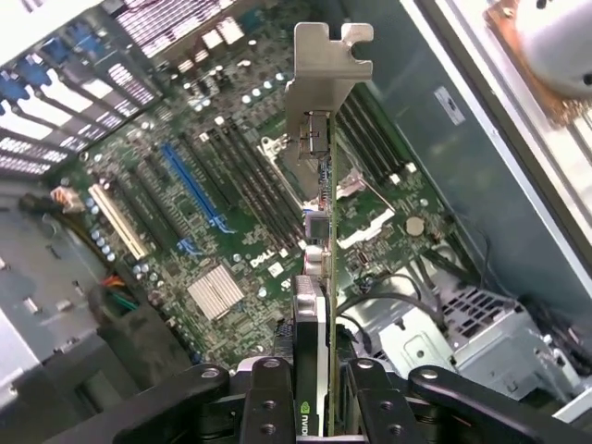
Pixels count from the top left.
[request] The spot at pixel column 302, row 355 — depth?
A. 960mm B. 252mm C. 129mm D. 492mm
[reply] C
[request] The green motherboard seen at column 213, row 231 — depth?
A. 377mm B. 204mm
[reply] A
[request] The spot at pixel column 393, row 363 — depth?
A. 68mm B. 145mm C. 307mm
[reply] C
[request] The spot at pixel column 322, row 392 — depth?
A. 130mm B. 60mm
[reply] A
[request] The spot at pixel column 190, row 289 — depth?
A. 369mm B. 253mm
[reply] A
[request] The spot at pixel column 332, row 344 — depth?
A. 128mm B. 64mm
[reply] A
